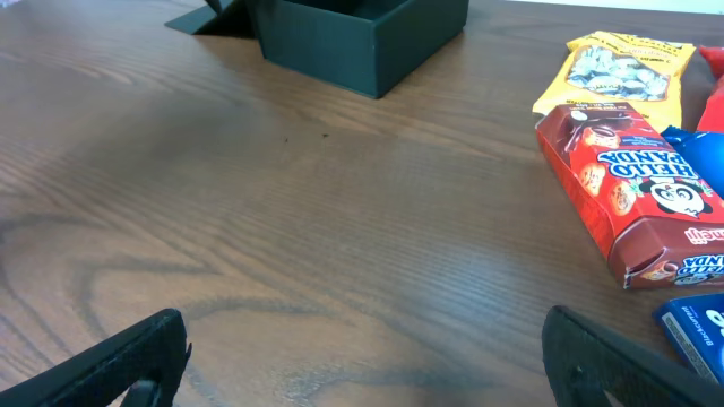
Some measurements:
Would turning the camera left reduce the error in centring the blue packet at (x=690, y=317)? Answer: no
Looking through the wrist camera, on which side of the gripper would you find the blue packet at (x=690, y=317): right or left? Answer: right
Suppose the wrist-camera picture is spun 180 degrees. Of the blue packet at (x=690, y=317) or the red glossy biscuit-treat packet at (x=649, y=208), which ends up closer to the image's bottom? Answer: the red glossy biscuit-treat packet
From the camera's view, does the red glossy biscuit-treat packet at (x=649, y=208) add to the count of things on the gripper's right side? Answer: yes
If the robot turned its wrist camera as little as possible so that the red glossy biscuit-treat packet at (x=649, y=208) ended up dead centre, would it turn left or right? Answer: right
